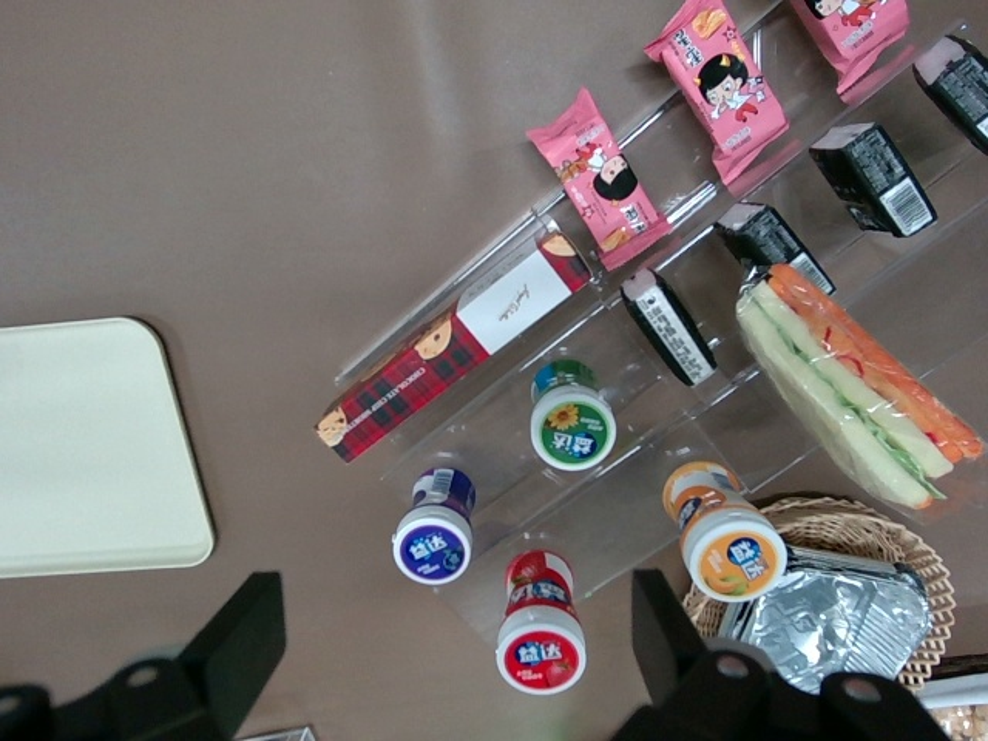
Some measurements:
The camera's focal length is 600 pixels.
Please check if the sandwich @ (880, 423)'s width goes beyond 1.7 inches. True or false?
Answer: True
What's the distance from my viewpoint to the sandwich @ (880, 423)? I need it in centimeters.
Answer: The sandwich @ (880, 423) sits about 30.9 centimeters away.
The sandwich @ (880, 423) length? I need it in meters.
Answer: It's 0.141 meters long.
